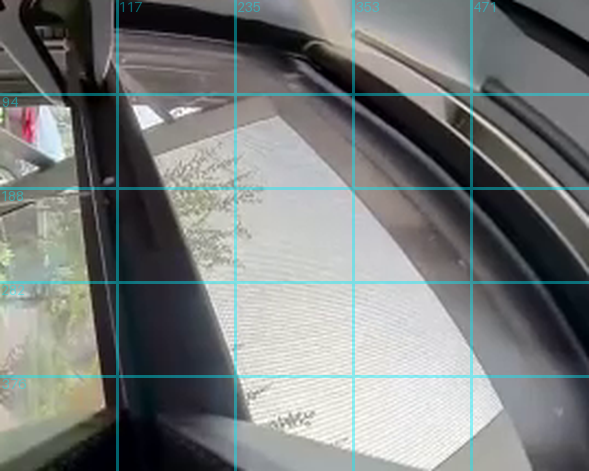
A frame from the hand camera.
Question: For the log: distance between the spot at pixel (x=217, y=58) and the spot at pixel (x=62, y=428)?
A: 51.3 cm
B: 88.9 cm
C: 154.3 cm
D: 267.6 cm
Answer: A

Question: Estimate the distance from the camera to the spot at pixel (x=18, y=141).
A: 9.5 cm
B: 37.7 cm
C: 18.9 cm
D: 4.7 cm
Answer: B

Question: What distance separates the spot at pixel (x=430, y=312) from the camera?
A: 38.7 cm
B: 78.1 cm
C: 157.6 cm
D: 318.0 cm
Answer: A

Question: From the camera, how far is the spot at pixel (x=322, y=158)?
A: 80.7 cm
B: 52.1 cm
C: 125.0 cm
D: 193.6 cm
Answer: B

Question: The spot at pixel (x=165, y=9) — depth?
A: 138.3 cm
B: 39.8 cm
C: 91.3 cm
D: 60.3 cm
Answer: B

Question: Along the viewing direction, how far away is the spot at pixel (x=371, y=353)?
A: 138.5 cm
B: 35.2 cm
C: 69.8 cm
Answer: B

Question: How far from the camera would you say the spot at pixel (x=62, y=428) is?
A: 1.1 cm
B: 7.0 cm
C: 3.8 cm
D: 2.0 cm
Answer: B

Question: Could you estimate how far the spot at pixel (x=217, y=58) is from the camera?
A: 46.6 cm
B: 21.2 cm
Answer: A

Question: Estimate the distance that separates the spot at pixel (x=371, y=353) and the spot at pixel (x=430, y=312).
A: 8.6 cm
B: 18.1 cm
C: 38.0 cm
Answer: A

